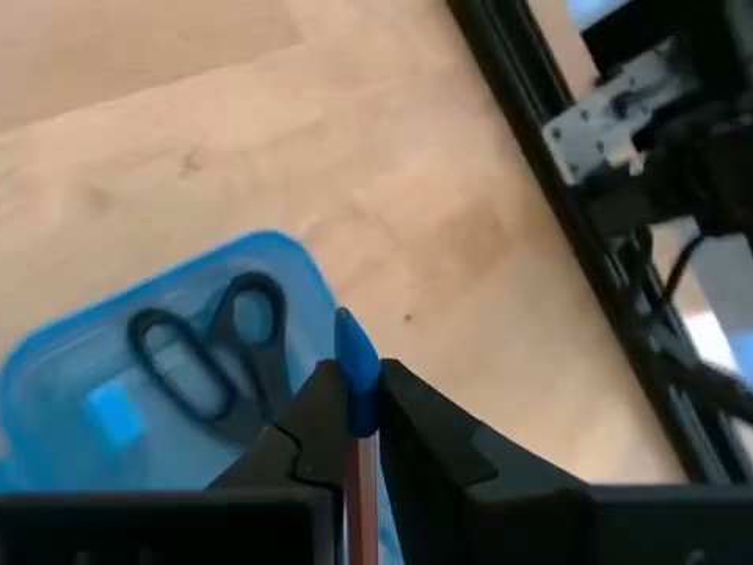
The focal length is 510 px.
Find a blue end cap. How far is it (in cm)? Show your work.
Pixel: (112, 413)
Endpoints: (97, 389), (132, 442)
Size in the image = √((132 − 97)² + (442 − 389)²) = 64 px
Real size ≈ 3.0 cm
Depth = focal length × real size / size in the image = 510 × 3.0 / 64 = 23.9 cm
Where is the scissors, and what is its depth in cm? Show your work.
Pixel: (245, 413)
Endpoints: (162, 388), (285, 344)
Size in the image = √((285 − 162)² + (388 − 344)²) = 131 px
Real size ≈ 7.3 cm
Depth = focal length × real size / size in the image = 510 × 7.3 / 131 = 28.4 cm
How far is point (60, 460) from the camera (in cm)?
22.8
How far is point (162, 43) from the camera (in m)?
0.319
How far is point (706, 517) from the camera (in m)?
0.035
